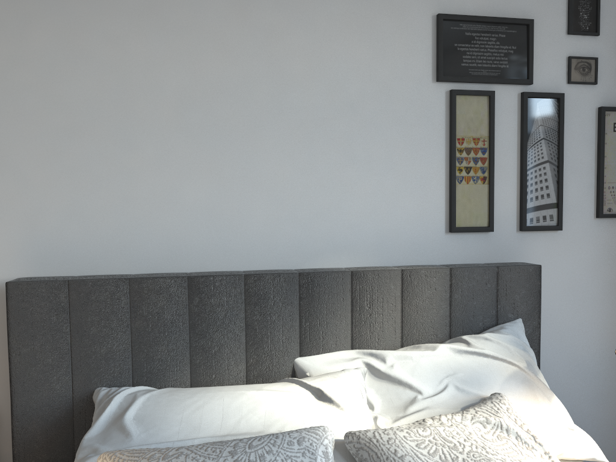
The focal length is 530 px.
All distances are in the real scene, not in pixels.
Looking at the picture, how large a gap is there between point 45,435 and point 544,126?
1941 mm

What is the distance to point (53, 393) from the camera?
154cm

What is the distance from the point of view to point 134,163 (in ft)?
5.59

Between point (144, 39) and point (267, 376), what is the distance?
1.13 m

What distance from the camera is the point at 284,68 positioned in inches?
70.0

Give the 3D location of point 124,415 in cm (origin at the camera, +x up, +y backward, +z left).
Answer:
(-46, -140, 48)

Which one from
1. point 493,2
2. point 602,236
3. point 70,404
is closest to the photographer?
point 70,404

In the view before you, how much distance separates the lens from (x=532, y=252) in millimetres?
1979

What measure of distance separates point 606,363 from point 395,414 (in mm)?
1064

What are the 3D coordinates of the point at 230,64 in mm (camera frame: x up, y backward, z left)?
(578, -1743, 255)

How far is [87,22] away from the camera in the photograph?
5.44ft

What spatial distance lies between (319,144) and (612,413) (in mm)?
1548

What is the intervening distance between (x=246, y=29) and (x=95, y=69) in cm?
50

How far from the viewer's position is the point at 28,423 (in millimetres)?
1530

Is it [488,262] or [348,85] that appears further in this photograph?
[488,262]

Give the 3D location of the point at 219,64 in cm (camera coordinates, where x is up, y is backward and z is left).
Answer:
(57, -174, 29)

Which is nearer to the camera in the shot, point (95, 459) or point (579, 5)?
point (95, 459)

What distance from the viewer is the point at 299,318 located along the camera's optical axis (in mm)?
1666

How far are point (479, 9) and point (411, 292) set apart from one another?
104 centimetres

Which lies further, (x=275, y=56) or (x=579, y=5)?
(x=579, y=5)

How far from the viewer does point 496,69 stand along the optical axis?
1903mm

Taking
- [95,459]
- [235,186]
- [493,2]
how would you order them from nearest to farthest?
[95,459] < [235,186] < [493,2]

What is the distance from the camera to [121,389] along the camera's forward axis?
4.95 ft
